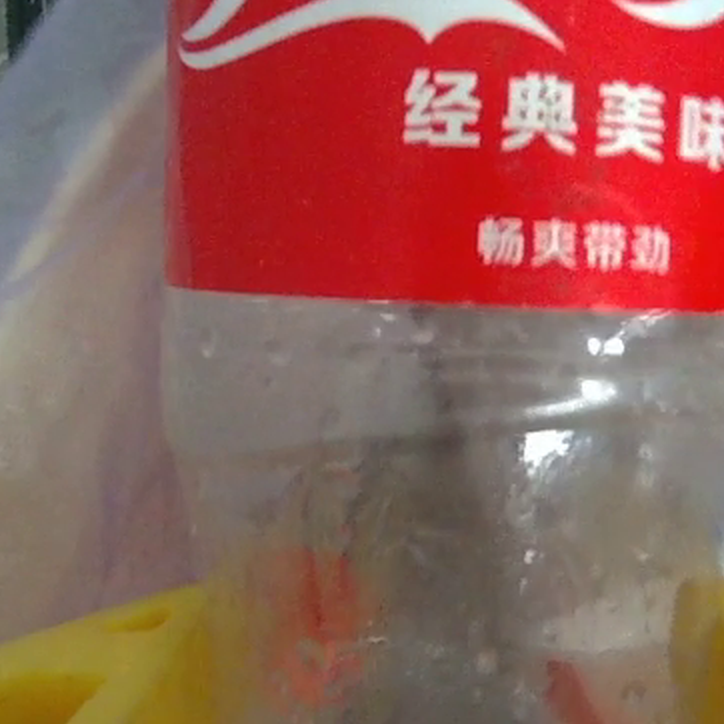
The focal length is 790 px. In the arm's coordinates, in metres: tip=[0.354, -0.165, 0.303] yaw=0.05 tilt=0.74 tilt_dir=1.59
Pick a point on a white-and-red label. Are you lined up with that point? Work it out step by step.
White-and-red label: pixel (491, 77)
Going straight down, the gripper lands at: (456, 628)
Gap right in the image ≈ 0.002 m
Gap up in the image ≈ 0.046 m
Image right, in the arm's axes = (cos(yaw), sin(yaw)) = (cos(0.05), sin(0.05)) = (0.999, 0.050)
Image up, in the arm's axes = (-sin(yaw), cos(yaw)) = (-0.050, 0.999)
Move = gap right × image right + gap up × image up = 0.002 × (0.999, 0.050) + 0.046 × (-0.050, 0.999) = (0.000, 0.046) m
New position = tip + move = (0.354, -0.165) + (0.000, 0.046) = (0.354, -0.119) m
Length of the move = √(0.000² + 0.046²) = 0.046 m
Lined up (within 0.02 m)? 0.046 ≥ 0.02, so no
